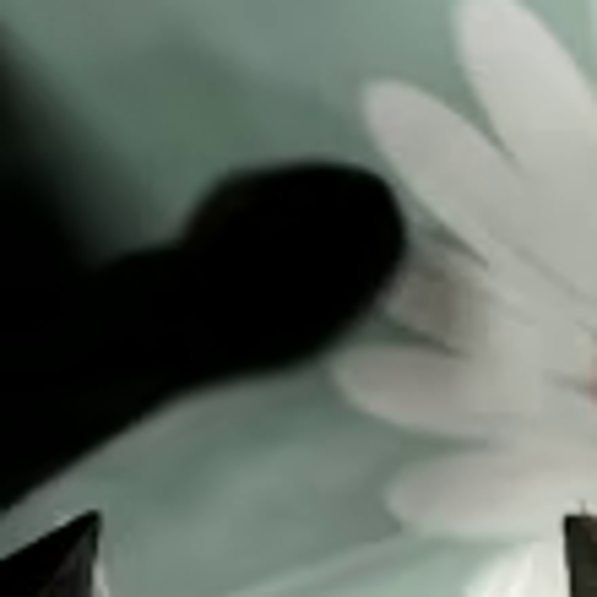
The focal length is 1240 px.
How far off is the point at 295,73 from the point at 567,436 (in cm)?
6.6

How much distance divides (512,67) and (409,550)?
0.084 metres

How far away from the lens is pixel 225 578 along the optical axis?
0.229 m

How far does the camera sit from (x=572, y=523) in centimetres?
18.9

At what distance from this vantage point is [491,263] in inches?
6.87

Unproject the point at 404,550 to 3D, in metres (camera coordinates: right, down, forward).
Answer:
(0.018, 0.042, 0.205)

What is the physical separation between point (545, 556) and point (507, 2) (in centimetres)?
8.5

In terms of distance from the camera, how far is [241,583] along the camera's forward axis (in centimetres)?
22.7

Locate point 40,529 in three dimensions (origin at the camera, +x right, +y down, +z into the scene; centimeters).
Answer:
(-5.1, 4.6, 24.8)

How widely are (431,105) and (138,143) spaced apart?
0.052 metres

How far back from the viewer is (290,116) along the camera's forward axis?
18.1cm

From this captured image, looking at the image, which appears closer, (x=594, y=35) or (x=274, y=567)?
(x=594, y=35)

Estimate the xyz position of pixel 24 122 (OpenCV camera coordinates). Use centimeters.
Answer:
(-4.6, -2.9, 20.8)

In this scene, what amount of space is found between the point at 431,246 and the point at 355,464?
0.141 ft

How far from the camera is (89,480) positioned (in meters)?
0.236

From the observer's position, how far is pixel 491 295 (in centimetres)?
17.7

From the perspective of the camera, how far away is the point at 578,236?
0.166 m

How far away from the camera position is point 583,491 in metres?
0.183

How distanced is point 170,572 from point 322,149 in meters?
0.097
